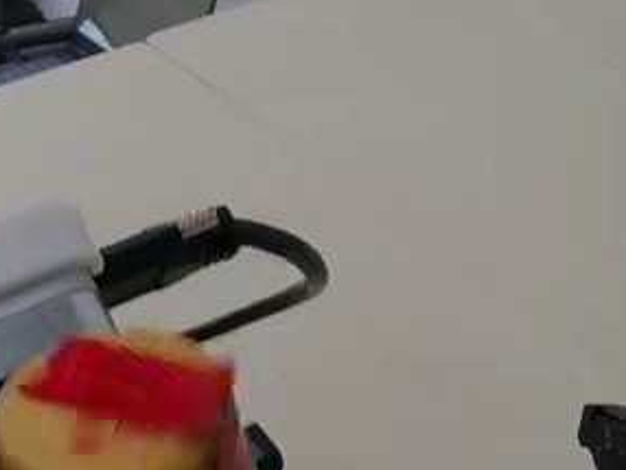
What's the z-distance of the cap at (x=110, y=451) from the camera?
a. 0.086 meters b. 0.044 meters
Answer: a
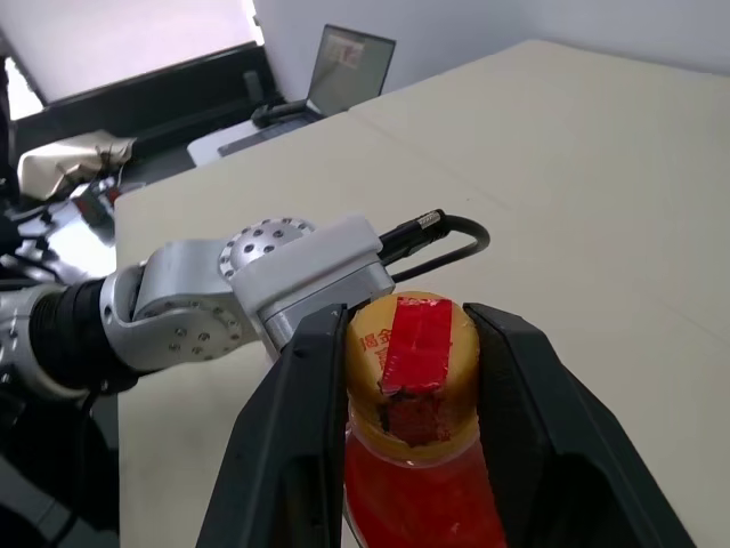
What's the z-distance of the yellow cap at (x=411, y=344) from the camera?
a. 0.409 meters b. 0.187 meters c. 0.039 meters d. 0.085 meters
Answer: d
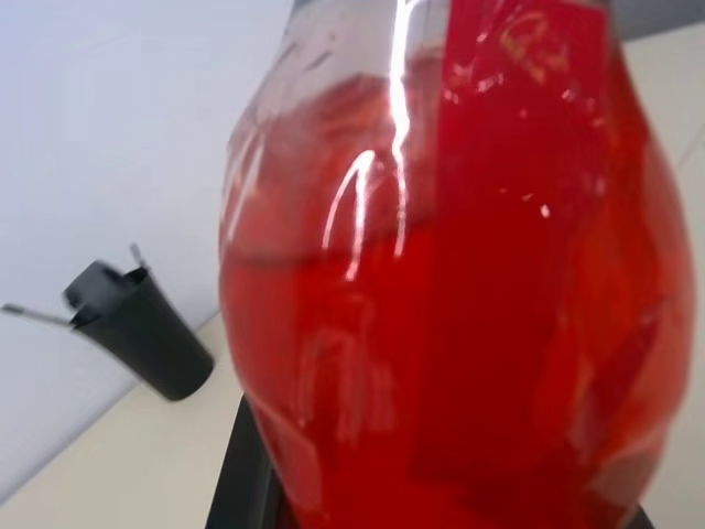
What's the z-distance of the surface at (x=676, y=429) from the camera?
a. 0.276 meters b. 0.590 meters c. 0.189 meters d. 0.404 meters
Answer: c
